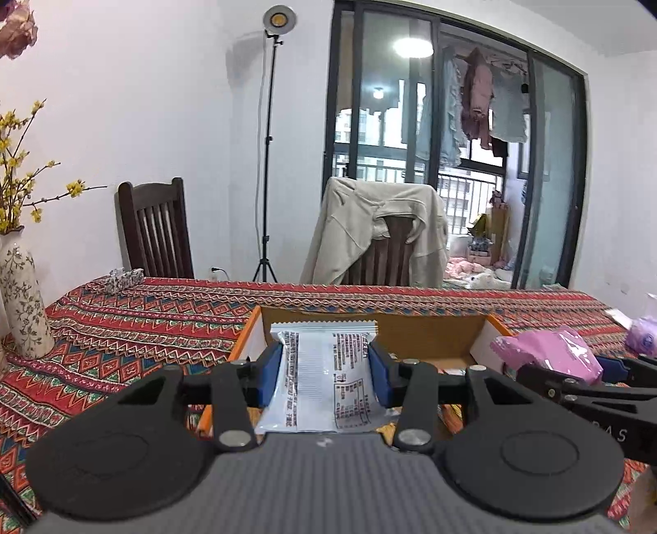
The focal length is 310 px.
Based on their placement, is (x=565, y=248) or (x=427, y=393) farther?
(x=565, y=248)

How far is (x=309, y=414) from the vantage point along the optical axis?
4.68 inches

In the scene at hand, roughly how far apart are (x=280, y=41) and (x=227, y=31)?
322 mm

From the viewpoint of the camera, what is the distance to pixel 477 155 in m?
3.405

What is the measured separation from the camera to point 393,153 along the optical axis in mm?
1996

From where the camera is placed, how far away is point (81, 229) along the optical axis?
1.793 ft

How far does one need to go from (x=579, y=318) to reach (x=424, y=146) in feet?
5.801

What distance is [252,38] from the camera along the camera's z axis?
1455mm

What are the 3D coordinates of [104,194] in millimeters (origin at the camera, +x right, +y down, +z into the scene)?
(-573, -205, 625)

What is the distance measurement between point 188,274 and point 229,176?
0.891 m

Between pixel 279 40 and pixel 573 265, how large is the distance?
2.954 meters

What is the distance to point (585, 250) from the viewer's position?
78.33 inches

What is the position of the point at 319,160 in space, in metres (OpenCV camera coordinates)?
(-0.041, -0.705, 1.835)

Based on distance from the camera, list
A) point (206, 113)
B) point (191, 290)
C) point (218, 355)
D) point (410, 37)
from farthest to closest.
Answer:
point (410, 37), point (206, 113), point (191, 290), point (218, 355)

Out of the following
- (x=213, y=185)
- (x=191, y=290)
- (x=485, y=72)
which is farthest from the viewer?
(x=485, y=72)

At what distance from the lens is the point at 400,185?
1.163 metres

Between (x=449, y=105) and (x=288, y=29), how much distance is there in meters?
1.573

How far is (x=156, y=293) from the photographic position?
566mm

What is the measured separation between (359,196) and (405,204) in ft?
0.604

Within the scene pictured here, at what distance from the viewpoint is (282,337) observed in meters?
0.146

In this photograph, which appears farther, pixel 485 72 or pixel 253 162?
pixel 485 72

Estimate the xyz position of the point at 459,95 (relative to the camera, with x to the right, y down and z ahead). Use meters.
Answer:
(1.193, -1.591, 2.216)

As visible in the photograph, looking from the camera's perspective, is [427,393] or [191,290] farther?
[191,290]
